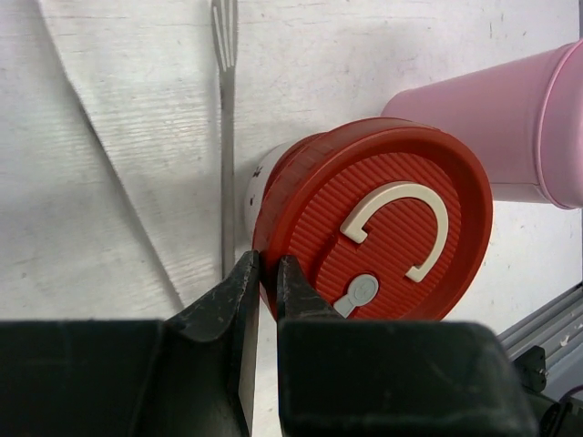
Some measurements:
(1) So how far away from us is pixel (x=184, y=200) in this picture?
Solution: around 25.8 cm
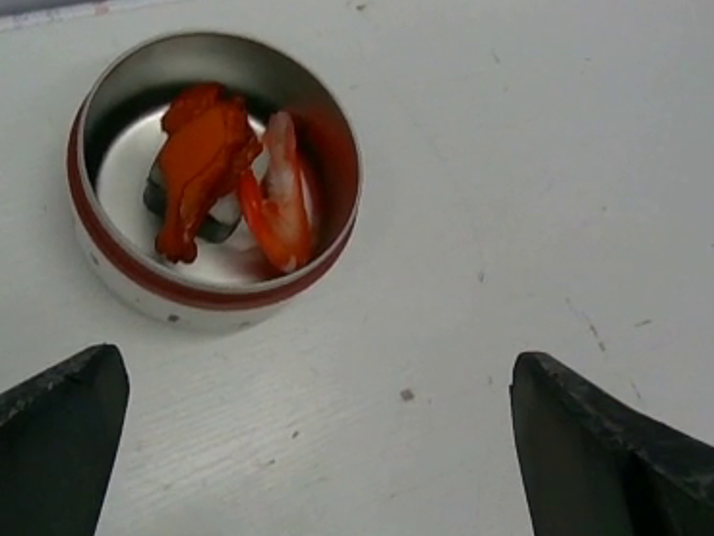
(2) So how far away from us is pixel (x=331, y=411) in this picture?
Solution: around 33.0 cm
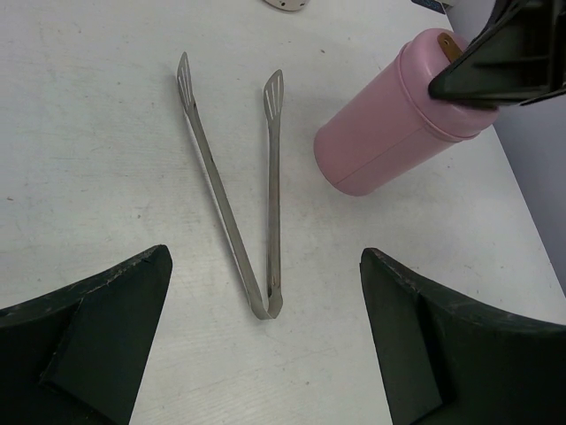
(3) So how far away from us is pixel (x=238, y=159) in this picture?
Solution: around 37.3 cm
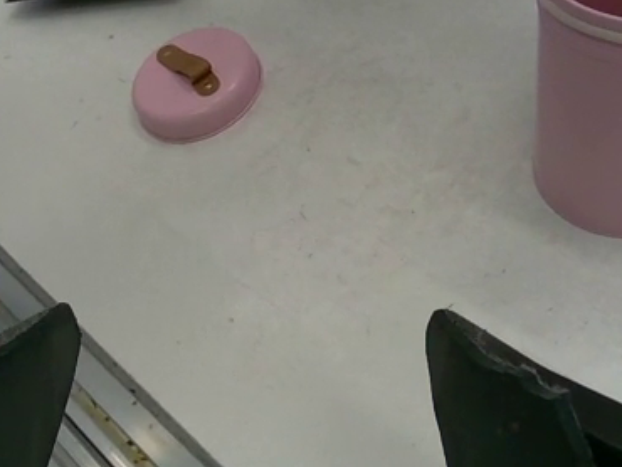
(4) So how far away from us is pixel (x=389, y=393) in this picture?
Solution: around 37.1 cm
